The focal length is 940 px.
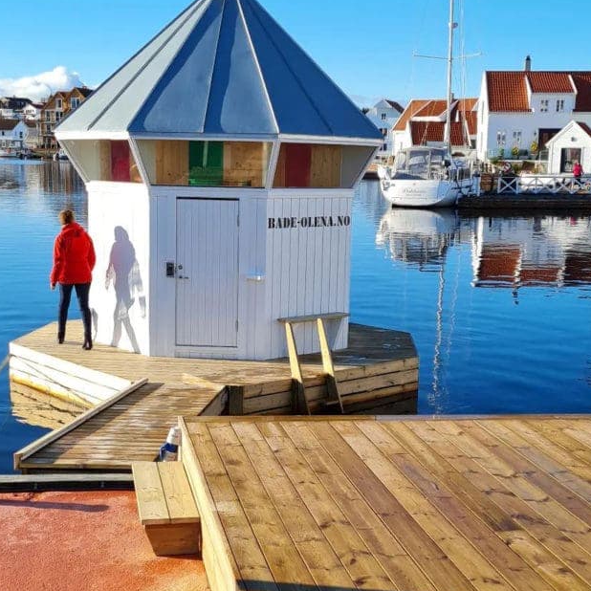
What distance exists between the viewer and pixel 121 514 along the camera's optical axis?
301 inches

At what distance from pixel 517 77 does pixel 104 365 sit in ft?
241

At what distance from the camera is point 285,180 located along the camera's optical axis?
41.4 feet

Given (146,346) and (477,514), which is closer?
(477,514)

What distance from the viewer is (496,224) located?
5031cm

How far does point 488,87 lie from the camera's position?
3119 inches

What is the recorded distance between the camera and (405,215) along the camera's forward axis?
5648 centimetres

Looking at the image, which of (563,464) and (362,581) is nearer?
(362,581)

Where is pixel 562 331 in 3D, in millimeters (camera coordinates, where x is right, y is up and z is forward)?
(6104, -821, 21258)

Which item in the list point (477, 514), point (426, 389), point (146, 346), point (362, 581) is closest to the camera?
point (362, 581)

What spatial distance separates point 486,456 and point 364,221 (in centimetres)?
4641

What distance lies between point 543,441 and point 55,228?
3954 centimetres

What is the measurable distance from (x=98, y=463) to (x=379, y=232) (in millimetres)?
37967

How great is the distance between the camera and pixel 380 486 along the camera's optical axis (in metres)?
6.42

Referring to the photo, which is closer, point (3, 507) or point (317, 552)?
point (317, 552)

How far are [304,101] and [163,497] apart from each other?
24.6ft

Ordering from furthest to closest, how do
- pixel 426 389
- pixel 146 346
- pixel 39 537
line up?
1. pixel 426 389
2. pixel 146 346
3. pixel 39 537

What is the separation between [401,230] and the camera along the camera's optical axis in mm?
46673

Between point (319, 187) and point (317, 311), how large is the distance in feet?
5.70

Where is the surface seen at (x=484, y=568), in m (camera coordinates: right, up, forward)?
(1.03, -1.49, 5.05)

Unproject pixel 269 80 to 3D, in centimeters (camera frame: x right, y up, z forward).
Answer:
(-36, 294, 1297)

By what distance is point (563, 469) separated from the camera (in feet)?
22.1

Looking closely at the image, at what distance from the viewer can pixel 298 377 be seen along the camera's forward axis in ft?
38.9
